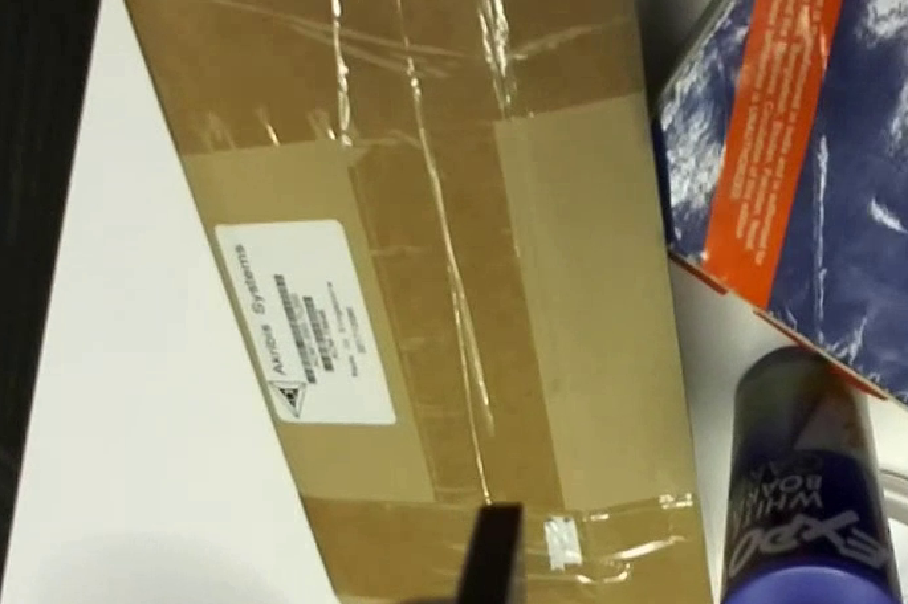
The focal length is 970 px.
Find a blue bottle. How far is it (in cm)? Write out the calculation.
Pixel: (807, 521)
Opposite edges: (723, 549), (892, 549)
Size in the image = 892 − 723 = 169 px
Real size ≈ 4.7 cm
Distance from the camera = focal length × real size ÷ size in the image = 970 × 4.7 ÷ 169 = 27.0 cm
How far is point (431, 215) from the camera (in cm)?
30.2
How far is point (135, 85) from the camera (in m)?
0.347
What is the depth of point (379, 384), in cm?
33.8
